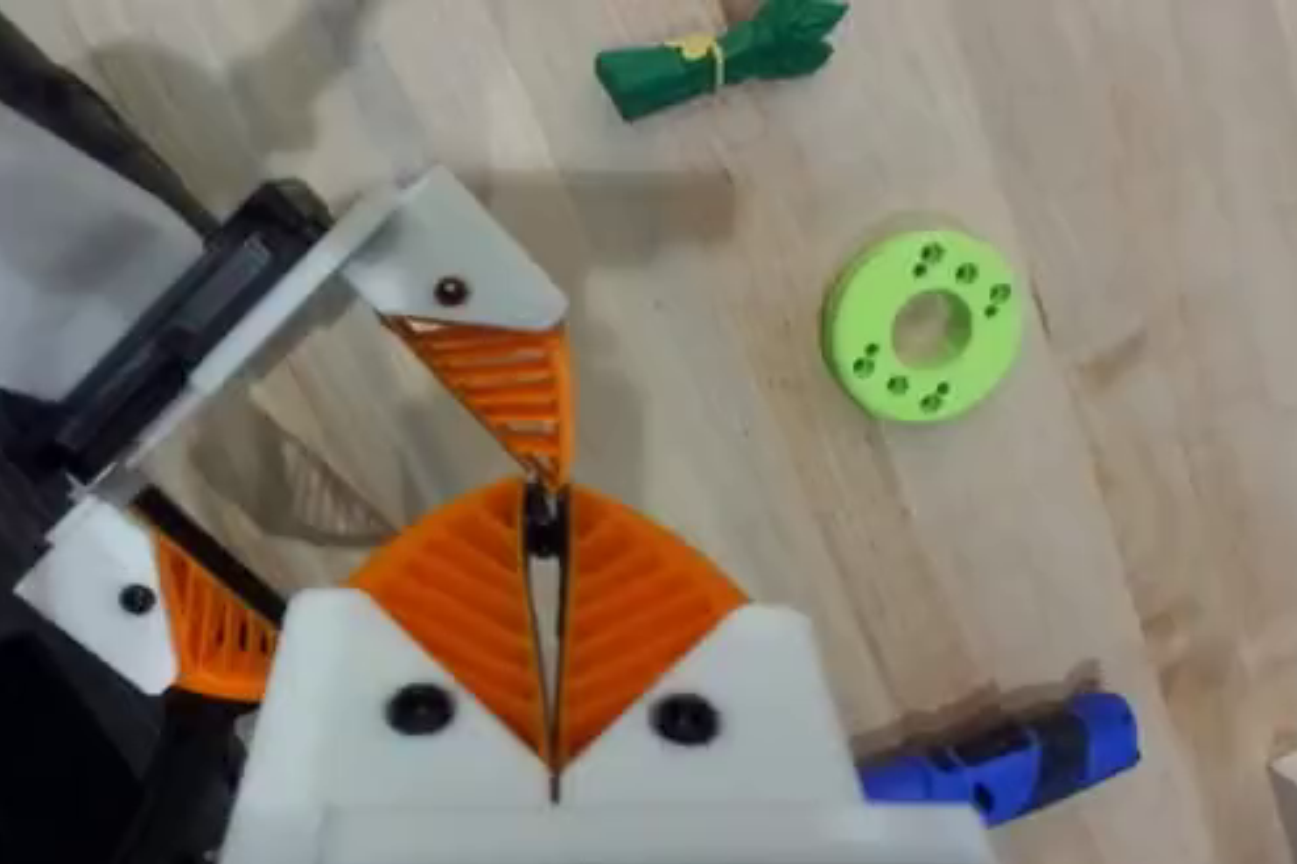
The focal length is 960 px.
how wide would u say the lime-green disc is
[cm] Reply in plain English.
=> I'd say 8.9 centimetres.
